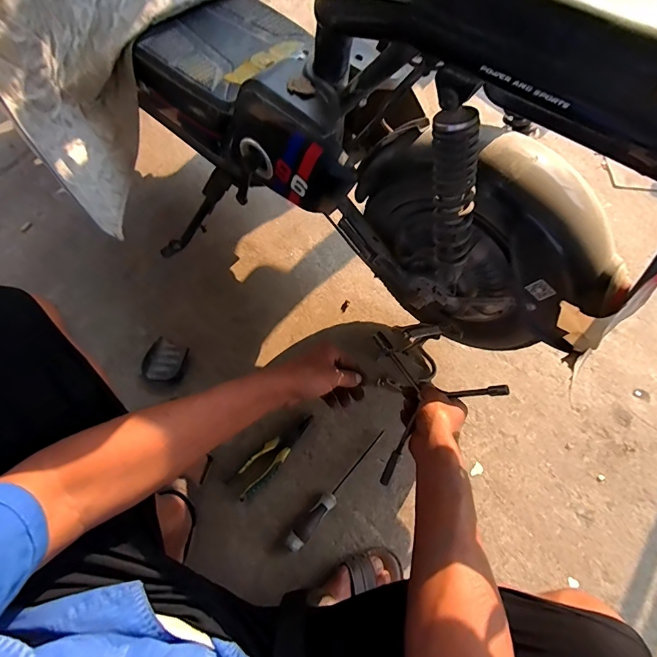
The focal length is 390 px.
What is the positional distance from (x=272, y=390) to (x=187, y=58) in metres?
0.54

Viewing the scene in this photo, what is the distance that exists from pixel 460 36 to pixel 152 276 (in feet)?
2.37

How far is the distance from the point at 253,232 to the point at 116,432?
61.6 cm

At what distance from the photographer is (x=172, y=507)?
58.7 cm

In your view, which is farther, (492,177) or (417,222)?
(417,222)

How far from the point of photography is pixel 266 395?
1.475ft

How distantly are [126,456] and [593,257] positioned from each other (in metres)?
0.55

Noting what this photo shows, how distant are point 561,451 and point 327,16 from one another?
0.78 m

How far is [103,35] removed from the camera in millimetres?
622

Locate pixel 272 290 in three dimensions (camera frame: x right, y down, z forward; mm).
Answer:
(-120, -80, 841)

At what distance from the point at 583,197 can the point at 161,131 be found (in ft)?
3.08

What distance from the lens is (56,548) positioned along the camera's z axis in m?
0.33

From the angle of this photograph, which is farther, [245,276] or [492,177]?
[245,276]

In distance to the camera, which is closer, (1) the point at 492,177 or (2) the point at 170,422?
(2) the point at 170,422

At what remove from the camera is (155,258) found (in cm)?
85.7

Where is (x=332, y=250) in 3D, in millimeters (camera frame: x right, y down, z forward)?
(10, -178, 894)

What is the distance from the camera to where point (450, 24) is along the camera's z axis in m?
0.34

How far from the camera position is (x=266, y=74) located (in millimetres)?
536

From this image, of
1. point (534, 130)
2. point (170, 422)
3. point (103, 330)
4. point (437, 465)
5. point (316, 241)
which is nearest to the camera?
point (170, 422)

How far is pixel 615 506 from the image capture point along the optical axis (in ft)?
2.31

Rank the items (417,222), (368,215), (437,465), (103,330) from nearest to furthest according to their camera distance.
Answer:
(437,465), (417,222), (368,215), (103,330)

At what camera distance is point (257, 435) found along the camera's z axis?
737 mm

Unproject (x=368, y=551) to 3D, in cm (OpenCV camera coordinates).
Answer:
(6.5, 36.6, 64.6)
